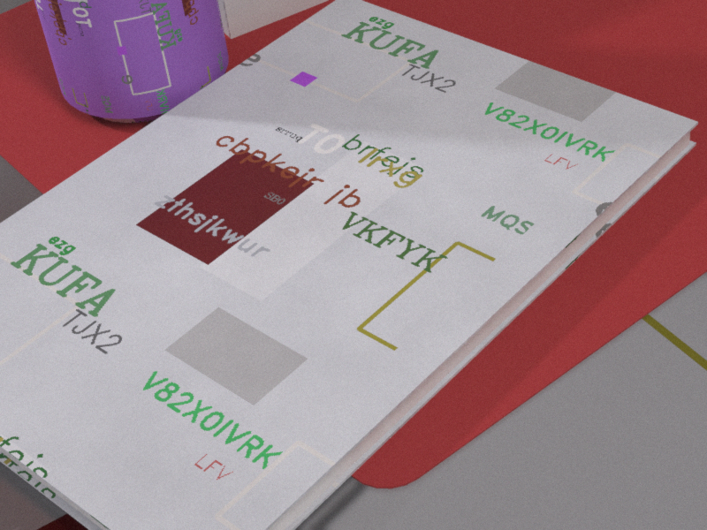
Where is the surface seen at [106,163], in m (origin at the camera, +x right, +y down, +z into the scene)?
(-0.087, -0.036, 0.461)

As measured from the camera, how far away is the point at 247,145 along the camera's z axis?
461 mm

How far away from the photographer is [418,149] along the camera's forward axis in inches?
17.70

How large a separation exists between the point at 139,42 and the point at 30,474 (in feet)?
0.561

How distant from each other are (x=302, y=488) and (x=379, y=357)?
5.1cm

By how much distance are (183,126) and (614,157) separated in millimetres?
154

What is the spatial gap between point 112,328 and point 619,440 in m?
0.154

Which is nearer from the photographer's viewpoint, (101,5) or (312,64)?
(101,5)

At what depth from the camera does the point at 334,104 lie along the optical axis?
1.558ft

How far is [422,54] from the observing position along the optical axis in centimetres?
49.4

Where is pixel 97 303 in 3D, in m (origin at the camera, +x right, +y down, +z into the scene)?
(-0.079, 0.012, 0.406)

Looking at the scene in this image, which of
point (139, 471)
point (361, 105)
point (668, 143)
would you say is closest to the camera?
point (139, 471)

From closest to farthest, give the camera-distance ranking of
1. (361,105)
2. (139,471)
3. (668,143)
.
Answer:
(139,471) < (668,143) < (361,105)

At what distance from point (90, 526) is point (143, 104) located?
18.5 centimetres

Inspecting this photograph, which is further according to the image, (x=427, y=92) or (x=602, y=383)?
(x=427, y=92)

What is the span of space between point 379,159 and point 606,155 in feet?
0.250

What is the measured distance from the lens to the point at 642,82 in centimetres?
48.3

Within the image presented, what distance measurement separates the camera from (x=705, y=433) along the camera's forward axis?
1.173 ft

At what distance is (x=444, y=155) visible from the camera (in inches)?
17.54

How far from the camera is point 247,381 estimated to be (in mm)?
375

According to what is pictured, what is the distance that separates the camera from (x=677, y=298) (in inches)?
15.67

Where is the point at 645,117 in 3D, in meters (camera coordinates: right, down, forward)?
(0.101, -0.051, 0.450)

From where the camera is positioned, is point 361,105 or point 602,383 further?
point 361,105
